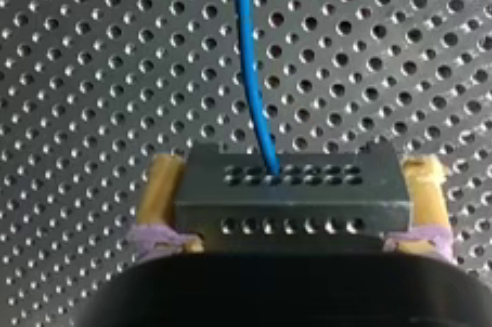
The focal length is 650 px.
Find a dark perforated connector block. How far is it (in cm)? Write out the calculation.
Pixel: (324, 206)
Edges: (176, 198), (408, 198)
Size in the image = 408 − 176 = 232 px
Physical size ≈ 4.1 cm
Depth = focal length × physical size / size in the image = 650 × 4.1 / 232 = 11.5 cm
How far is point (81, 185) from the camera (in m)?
0.451
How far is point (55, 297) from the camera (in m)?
0.497
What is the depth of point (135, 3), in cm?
39.1
